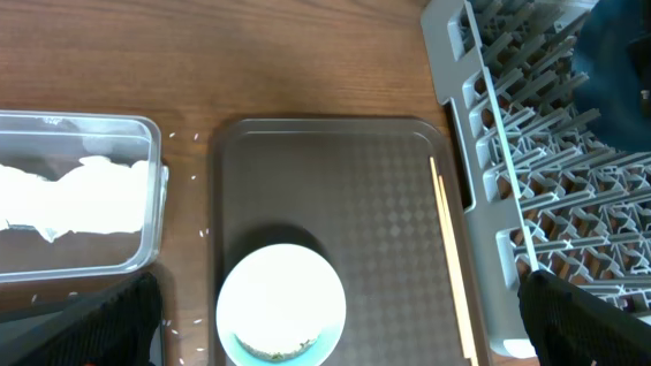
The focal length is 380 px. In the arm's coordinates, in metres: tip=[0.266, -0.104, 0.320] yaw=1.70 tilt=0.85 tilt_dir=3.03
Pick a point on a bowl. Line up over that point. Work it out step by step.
Bowl: pixel (279, 304)
Where the gripper would land: (258, 295)
Error right in the image ≈ 0.021 m
Error up in the image ≈ -0.008 m
Image right, in the arm's axes = (cos(yaw), sin(yaw)) = (cos(1.70), sin(1.70)) = (-0.129, 0.992)
Image up, in the arm's axes = (-sin(yaw), cos(yaw)) = (-0.992, -0.129)
Move = error right × image right + error up × image up = 0.021 × (-0.129, 0.992) + (-0.008) × (-0.992, -0.129) = (0.005, 0.022) m
New position = tip + move = (0.266, -0.104) + (0.005, 0.022) = (0.271, -0.082) m
Length of the move = √(0.005² + 0.022²) = 0.023 m
Lined up to begin with (within 0.02 m)? 0.023 ≥ 0.02, so no
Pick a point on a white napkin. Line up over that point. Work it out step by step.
White napkin: pixel (65, 192)
Where the gripper would land: (258, 295)
Error right in the image ≈ -0.188 m
Error up in the image ≈ 0.088 m
Image right, in the arm's axes = (cos(yaw), sin(yaw)) = (cos(1.70), sin(1.70)) = (-0.129, 0.992)
Image up, in the arm's axes = (-sin(yaw), cos(yaw)) = (-0.992, -0.129)
Move = error right × image right + error up × image up = -0.188 × (-0.129, 0.992) + 0.088 × (-0.992, -0.129) = (-0.063, -0.198) m
New position = tip + move = (0.266, -0.104) + (-0.063, -0.198) = (0.203, -0.302) m
Length of the move = √((-0.063)² + (-0.198)²) = 0.208 m
Lined up to begin with (within 0.02 m)? 0.208 ≥ 0.02, so no
